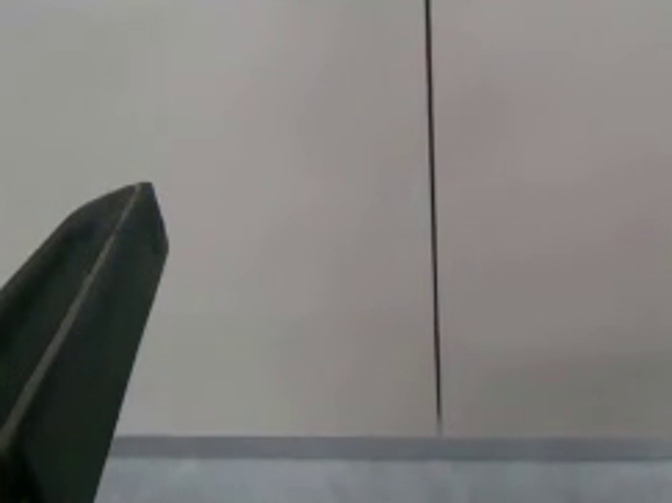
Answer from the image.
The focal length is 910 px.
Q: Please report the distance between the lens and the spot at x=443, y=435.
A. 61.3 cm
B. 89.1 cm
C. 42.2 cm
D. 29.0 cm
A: A. 61.3 cm
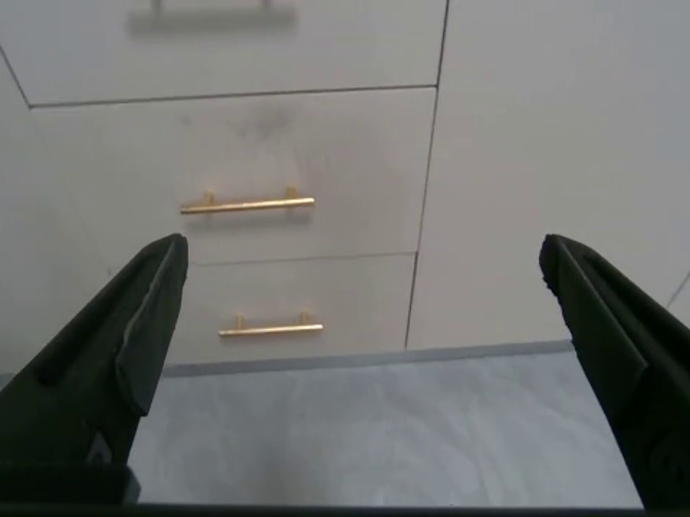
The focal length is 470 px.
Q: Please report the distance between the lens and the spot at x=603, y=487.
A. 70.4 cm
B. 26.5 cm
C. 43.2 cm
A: A. 70.4 cm
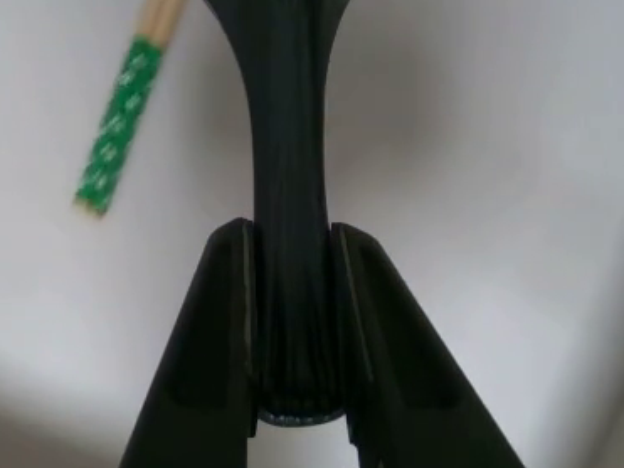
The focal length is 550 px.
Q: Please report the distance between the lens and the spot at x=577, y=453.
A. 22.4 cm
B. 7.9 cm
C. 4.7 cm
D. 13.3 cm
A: A. 22.4 cm
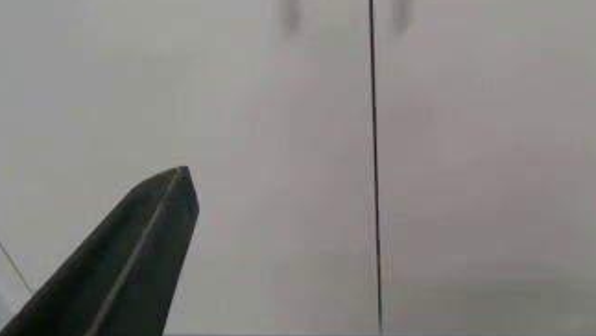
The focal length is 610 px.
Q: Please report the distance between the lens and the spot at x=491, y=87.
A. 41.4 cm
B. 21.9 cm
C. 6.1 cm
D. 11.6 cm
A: A. 41.4 cm
